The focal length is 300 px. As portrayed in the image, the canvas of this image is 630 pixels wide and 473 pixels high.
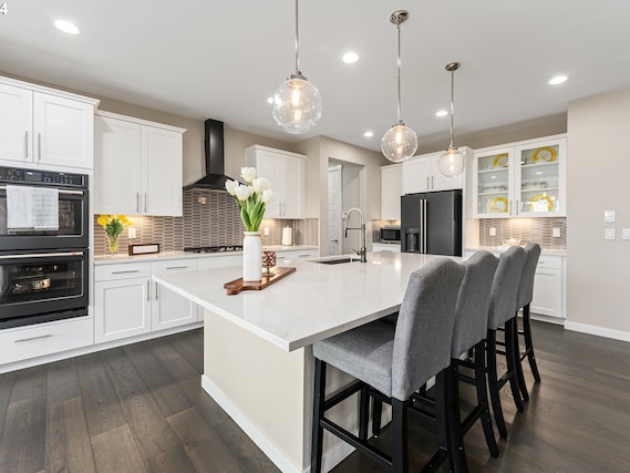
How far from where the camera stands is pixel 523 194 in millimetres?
4109

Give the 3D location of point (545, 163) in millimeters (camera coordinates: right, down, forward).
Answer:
(3003, -955, 3934)

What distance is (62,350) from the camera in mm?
2623

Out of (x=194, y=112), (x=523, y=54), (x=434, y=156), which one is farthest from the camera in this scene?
(x=434, y=156)

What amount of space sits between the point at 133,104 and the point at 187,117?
65cm

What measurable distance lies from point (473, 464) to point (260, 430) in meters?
1.11

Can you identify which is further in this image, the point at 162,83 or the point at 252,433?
the point at 162,83

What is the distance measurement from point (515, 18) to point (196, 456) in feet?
11.1

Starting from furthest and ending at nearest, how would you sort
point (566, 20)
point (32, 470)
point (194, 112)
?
point (194, 112), point (566, 20), point (32, 470)

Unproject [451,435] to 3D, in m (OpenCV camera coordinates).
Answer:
(0.61, 0.89, 1.34)

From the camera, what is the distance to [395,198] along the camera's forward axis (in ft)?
18.2

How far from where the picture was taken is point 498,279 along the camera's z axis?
1765 millimetres

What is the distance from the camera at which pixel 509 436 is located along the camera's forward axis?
172 cm

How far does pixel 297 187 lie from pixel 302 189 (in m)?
0.12

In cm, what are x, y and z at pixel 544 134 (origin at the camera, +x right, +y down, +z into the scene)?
(319, -142, 419)

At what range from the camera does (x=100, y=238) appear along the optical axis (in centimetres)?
331

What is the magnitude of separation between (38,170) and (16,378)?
170 cm

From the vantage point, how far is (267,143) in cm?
484

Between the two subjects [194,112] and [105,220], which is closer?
[105,220]

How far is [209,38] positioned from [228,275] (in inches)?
72.5

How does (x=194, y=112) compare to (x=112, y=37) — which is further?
(x=194, y=112)

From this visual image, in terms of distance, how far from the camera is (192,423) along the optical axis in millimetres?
1810

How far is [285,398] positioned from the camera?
148 centimetres
